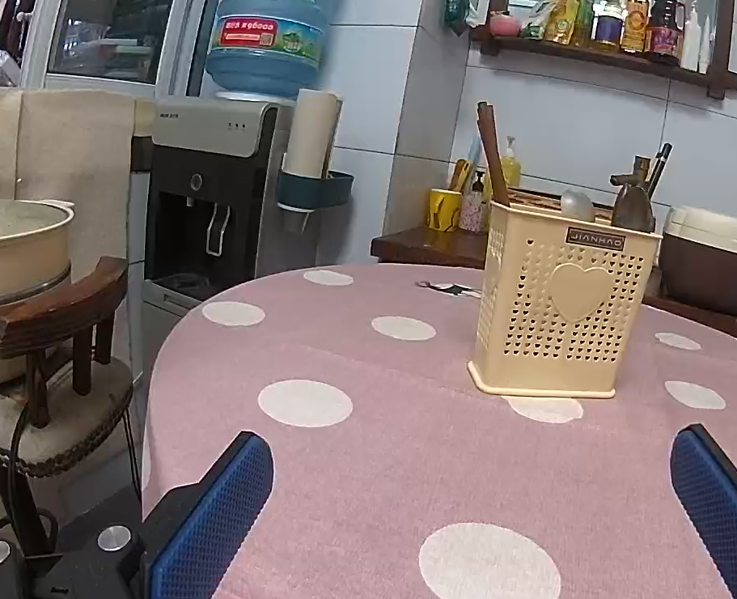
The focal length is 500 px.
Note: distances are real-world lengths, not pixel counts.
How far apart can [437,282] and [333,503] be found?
51.8cm

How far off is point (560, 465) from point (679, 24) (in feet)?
4.07

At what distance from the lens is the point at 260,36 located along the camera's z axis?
887mm

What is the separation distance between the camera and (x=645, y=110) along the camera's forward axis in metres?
1.13

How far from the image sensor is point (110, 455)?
3.632 ft

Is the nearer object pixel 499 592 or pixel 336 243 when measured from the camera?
pixel 499 592

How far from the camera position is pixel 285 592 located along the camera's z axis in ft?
0.62

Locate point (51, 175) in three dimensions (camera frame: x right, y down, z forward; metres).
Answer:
(-0.634, -0.229, 0.804)

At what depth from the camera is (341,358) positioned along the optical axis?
0.44 m

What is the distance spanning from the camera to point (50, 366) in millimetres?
496

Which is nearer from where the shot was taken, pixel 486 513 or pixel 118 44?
pixel 486 513

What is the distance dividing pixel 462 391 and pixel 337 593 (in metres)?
0.23

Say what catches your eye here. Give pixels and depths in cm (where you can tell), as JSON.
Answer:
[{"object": "water dispenser", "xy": [213, 201]}, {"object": "table", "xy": [391, 477], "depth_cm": 28.3}]

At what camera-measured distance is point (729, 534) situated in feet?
0.22

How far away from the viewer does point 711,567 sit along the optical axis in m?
0.19

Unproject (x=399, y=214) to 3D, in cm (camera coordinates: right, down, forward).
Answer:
(7.1, -20.0, 116.9)

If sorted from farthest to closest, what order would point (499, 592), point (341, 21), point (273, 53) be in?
1. point (341, 21)
2. point (273, 53)
3. point (499, 592)

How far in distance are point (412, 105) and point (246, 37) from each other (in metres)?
0.41
